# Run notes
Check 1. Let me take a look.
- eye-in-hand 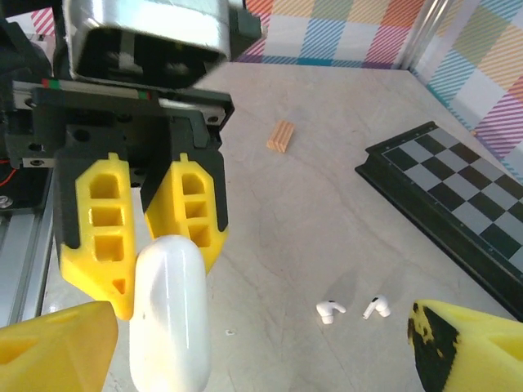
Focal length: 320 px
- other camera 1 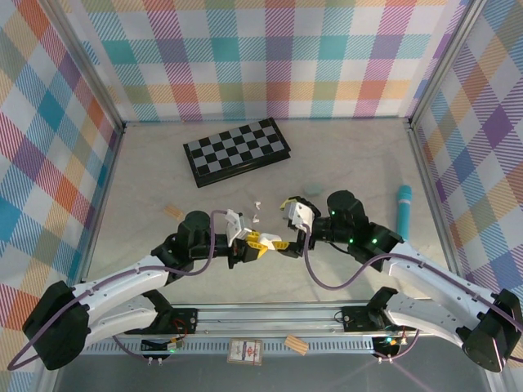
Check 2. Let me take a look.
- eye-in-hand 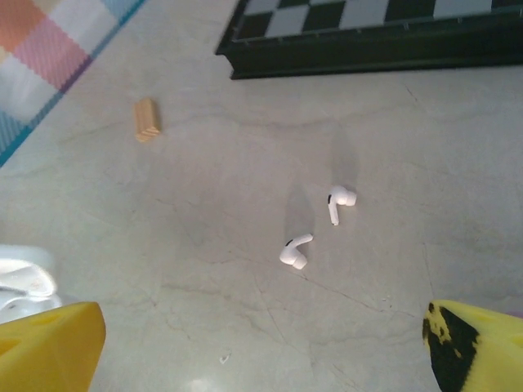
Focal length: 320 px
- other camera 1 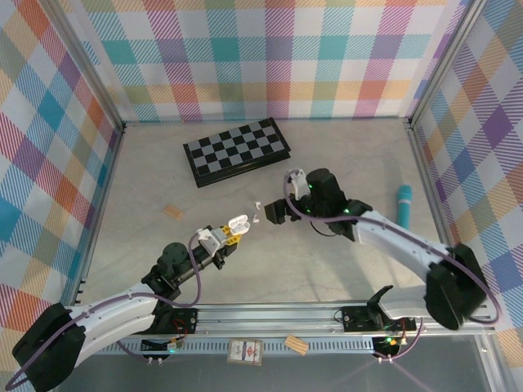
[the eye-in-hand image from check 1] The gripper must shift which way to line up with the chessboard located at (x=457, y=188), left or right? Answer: right
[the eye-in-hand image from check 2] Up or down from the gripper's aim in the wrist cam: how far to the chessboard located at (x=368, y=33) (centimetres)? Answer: 7.8 up
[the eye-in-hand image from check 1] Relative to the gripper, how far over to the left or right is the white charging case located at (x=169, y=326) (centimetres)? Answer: 3.0 to the left
